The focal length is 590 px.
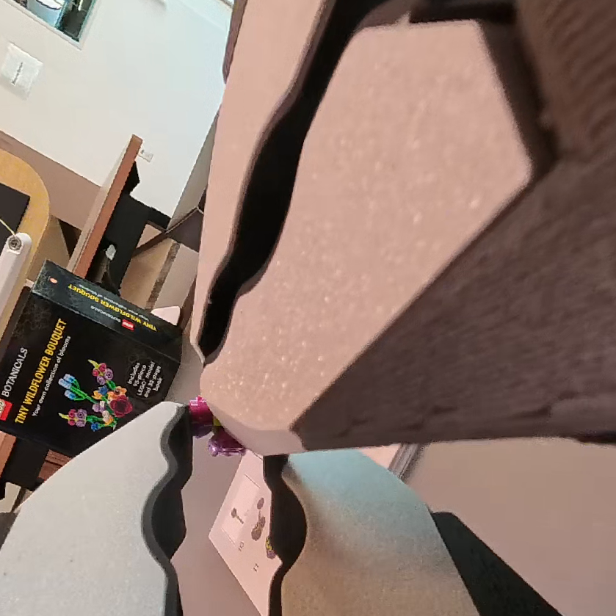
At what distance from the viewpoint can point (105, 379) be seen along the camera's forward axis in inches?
18.51

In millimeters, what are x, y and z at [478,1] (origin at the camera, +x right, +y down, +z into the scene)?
(11, -20, 49)

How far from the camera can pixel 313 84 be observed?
0.075 m

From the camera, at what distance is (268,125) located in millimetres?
82

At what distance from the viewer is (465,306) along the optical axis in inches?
1.77

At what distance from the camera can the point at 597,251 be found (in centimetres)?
3.6

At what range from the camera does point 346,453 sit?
4.27 inches

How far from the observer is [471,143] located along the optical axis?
4.5 centimetres

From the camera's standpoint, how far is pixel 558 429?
0.138 feet

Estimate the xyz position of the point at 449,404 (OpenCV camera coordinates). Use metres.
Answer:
(0.011, 0.008, 0.048)

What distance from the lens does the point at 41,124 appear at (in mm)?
4521
